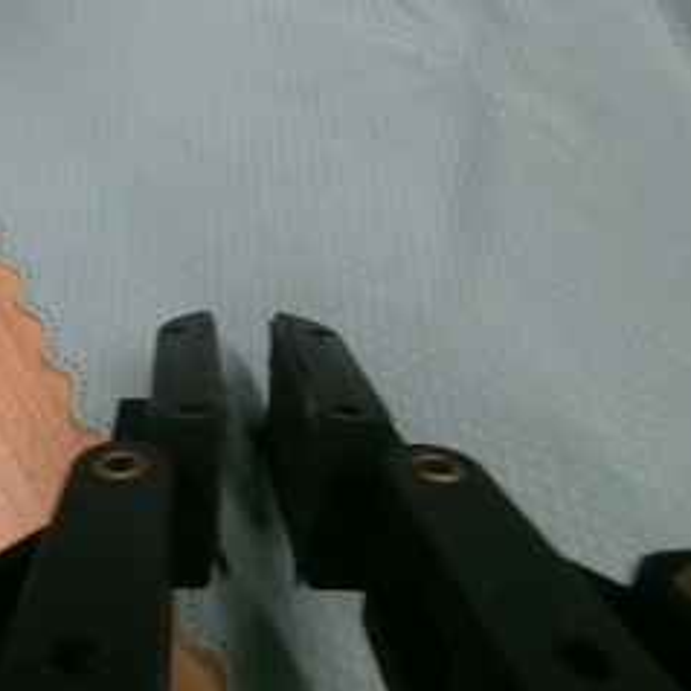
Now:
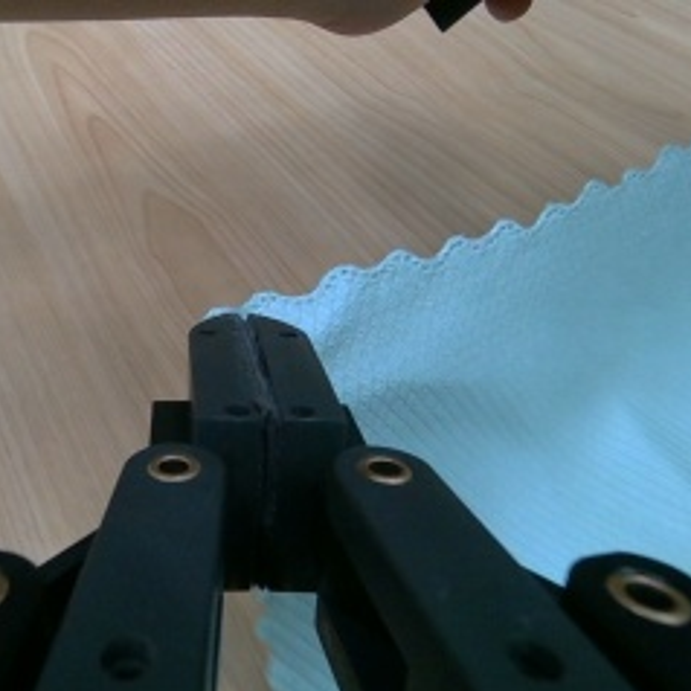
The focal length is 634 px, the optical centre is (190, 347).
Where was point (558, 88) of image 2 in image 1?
out of view
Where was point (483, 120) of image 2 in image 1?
out of view
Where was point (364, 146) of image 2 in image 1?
out of view
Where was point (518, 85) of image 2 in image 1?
out of view
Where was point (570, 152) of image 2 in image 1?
out of view
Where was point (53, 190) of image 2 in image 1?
out of view
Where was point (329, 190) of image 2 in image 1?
out of view
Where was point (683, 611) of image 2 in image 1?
on the gripper
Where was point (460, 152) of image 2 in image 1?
out of view
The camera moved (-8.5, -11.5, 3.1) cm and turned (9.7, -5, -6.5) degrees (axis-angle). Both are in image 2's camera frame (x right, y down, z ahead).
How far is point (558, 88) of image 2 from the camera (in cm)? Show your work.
Same point in image 1: out of view, so can't triangulate
Estimated depth ≈ 28.3 cm
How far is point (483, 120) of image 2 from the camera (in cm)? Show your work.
Same point in image 1: out of view, so can't triangulate
Estimated depth ≈ 26.8 cm
